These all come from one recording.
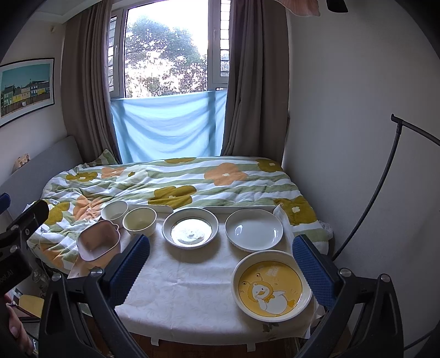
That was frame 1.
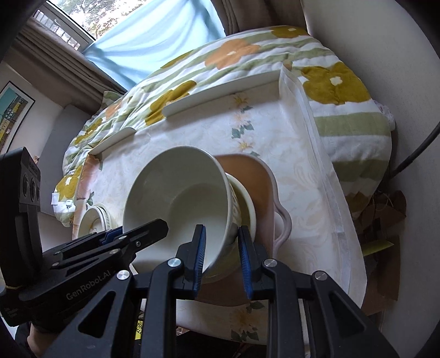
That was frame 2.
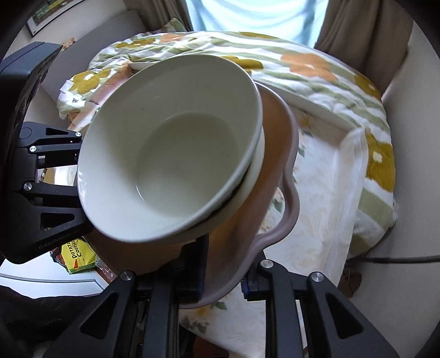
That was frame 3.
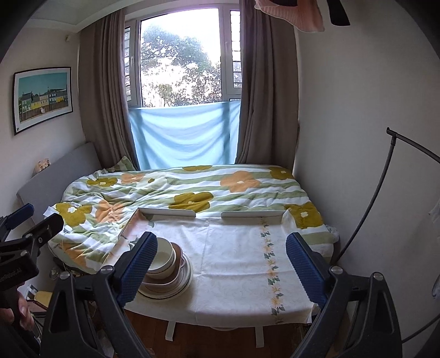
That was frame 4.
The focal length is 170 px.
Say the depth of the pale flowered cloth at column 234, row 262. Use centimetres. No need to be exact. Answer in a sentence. The estimated depth of the pale flowered cloth at column 234, row 262 from the camera is 47 cm.
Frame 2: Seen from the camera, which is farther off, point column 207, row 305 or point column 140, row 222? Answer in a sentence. Of point column 207, row 305 and point column 140, row 222, the one sitting further away is point column 207, row 305.
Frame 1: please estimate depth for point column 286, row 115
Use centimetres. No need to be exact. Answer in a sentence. The z-distance from the camera to point column 286, row 115 is 122 cm.
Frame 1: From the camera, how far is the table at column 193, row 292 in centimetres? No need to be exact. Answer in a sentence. The distance from the camera to the table at column 193, row 292 is 33 cm.
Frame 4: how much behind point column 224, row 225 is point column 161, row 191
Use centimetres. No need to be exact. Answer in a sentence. The range offset of point column 161, row 191 beyond point column 224, row 225 is 55 cm.
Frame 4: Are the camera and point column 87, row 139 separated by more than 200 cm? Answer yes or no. No.
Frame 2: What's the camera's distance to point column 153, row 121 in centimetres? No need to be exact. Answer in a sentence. The camera is separated from point column 153, row 121 by 66 cm.
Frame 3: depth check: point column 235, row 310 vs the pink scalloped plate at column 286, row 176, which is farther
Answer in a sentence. Looking at point column 235, row 310 and the pink scalloped plate at column 286, row 176, the one further back is point column 235, row 310.
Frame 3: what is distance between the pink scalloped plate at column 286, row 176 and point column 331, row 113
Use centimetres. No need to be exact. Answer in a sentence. The direct distance between the pink scalloped plate at column 286, row 176 and point column 331, row 113 works out to 23 cm.
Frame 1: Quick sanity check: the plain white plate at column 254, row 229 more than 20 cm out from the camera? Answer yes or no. Yes.
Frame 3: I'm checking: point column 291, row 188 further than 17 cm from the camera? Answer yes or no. No.
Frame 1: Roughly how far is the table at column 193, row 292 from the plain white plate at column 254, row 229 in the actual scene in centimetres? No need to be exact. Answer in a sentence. From the table at column 193, row 292 to the plain white plate at column 254, row 229 it is 26 cm.
